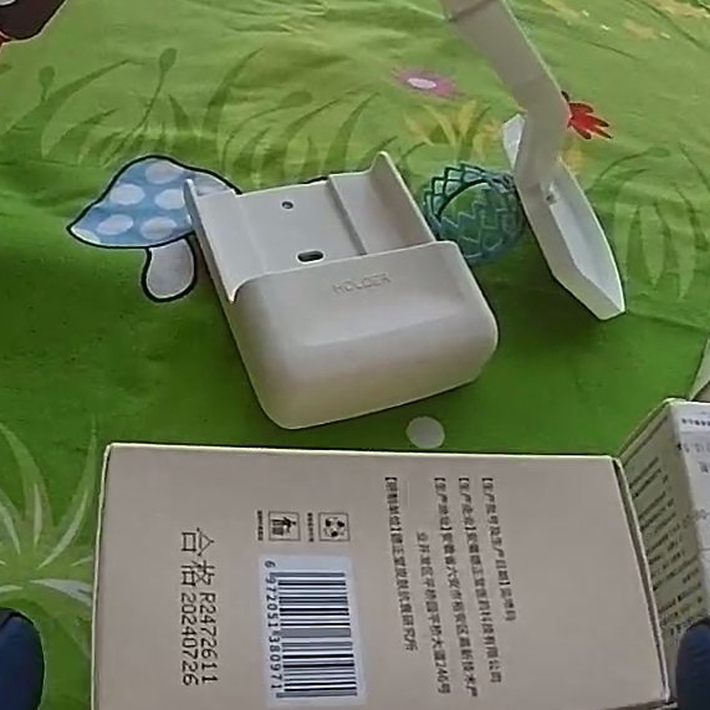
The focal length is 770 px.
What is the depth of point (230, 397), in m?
0.192
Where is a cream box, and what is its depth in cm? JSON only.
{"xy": [371, 603], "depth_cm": 11.5}
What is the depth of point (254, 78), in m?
0.267
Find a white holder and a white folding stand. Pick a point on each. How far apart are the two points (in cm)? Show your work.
White holder: pixel (358, 305), depth ~ 18.5 cm
White folding stand: pixel (545, 156), depth ~ 20.3 cm
Gap across the image ~ 6.9 cm
Depth gap = 20.3 - 18.5 = 1.8 cm
Straight-line distance = sqrt(gap across the image**2 + depth gap**2) = sqrt(6.9**2 + 1.8**2) = 7.1 cm
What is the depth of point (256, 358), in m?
0.178
